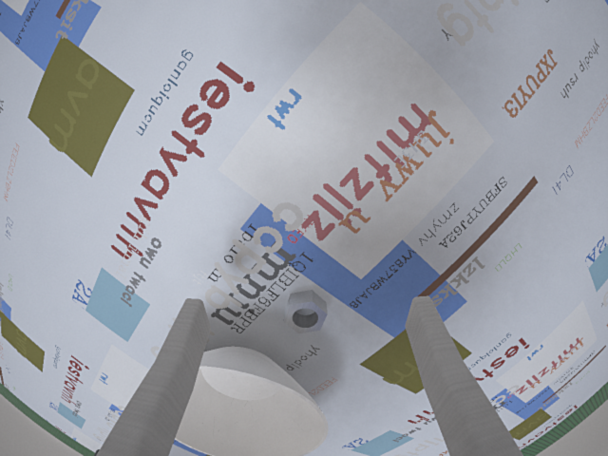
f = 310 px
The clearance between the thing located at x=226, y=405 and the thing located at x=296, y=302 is 1.8 cm.
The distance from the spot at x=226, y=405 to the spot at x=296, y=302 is 8.9 cm.
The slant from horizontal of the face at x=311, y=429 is 59°.
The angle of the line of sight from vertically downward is 23°.
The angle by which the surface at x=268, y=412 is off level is 52°.
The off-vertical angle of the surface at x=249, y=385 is 90°.
